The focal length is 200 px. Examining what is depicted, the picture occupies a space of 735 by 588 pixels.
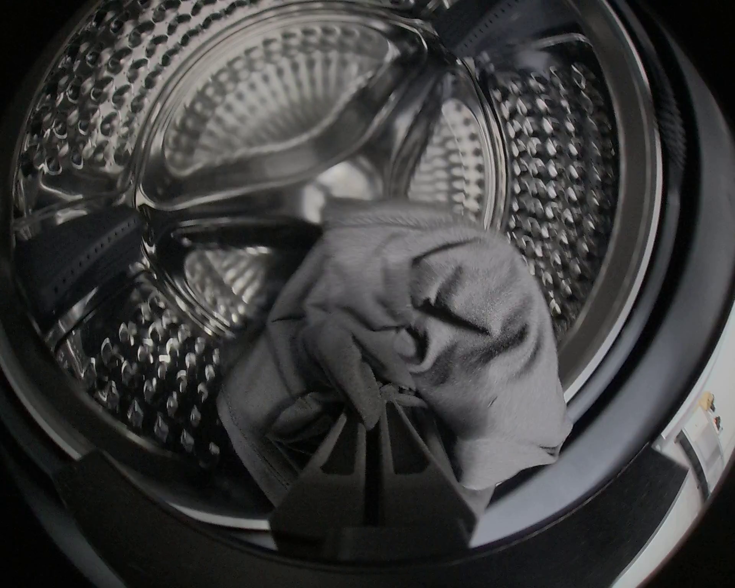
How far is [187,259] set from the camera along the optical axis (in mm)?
177

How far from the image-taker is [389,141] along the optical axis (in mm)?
168

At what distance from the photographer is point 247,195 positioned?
0.532 ft

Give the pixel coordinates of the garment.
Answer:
(459,322)

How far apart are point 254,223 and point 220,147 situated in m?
0.09

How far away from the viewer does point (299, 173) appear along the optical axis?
0.16 metres

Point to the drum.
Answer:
(268,116)

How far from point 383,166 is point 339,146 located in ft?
0.15

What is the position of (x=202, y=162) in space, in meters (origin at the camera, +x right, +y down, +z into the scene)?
(-0.165, -0.132, 0.139)

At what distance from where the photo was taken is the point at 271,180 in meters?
0.16

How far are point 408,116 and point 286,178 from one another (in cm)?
13.9

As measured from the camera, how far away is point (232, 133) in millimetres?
135

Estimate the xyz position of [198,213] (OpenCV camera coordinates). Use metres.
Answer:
(-0.176, -0.083, 0.159)

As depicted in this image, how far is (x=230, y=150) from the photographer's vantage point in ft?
0.46

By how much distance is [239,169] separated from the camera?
0.15 m

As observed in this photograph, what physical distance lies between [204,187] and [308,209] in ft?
0.37
